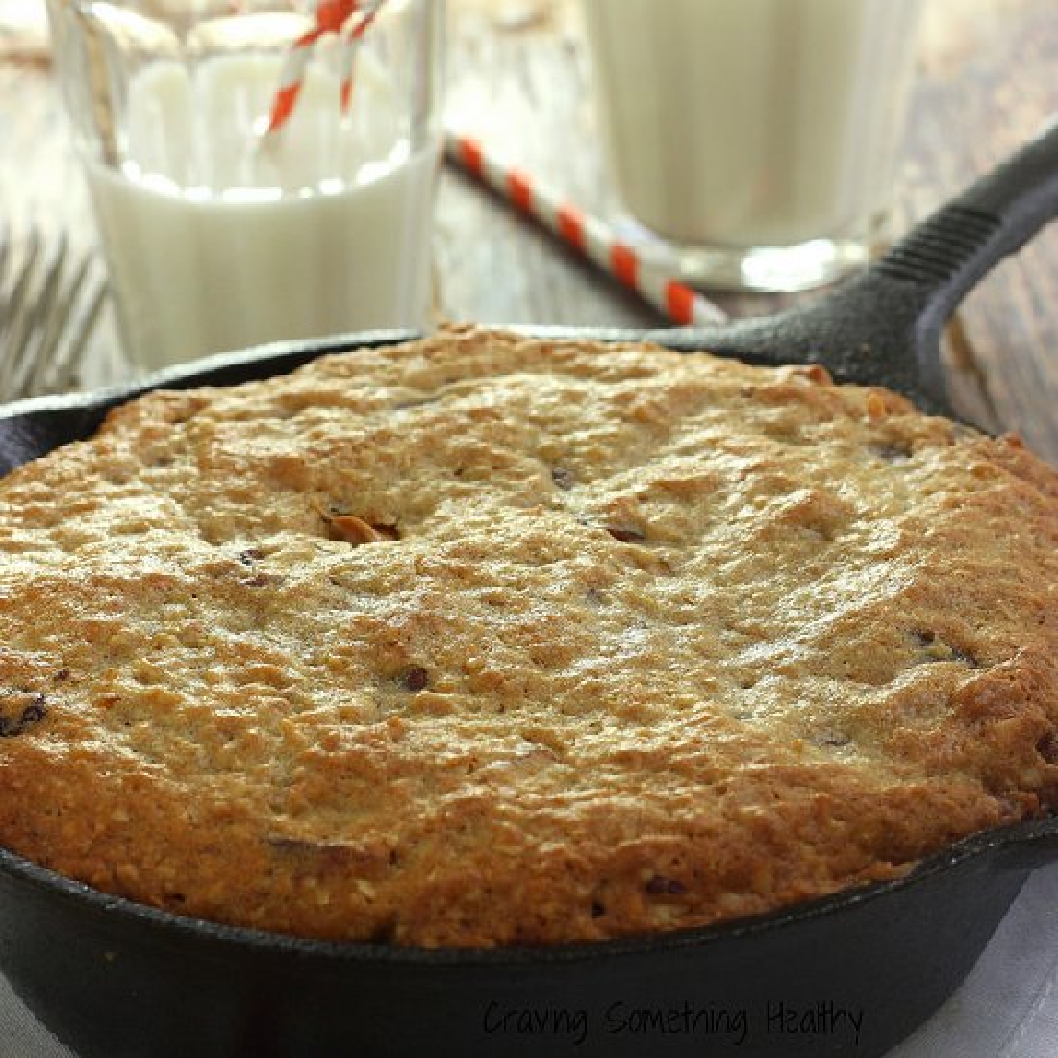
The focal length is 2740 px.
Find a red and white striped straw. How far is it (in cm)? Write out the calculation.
Position in the image: (583, 233)
Opposite edges: (447, 139), (714, 324)
Apparent size = √((714 - 447)² + (324 - 139)²) = 325 px
Real size ≈ 7.4 cm
Depth = focal length × real size / apparent size = 2740 × 7.4 / 325 = 62.4 cm
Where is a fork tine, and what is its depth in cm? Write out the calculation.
Position in the image: (41, 326)
Opposite edges: (24, 395), (64, 233)
Apparent size = √((64 - 24)² + (395 - 233)²) = 167 px
Real size ≈ 3.4 cm
Depth = focal length × real size / apparent size = 2740 × 3.4 / 167 = 55.8 cm
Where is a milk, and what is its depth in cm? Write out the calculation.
Position in the image: (262, 208)
Opposite edges: (97, 216), (431, 201)
Apparent size = √((431 - 97)² + (216 - 201)²) = 334 px
Real size ≈ 6.9 cm
Depth = focal length × real size / apparent size = 2740 × 6.9 / 334 = 56.6 cm
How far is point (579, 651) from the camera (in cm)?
40.1
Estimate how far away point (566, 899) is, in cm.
37.1
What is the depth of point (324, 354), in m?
0.474
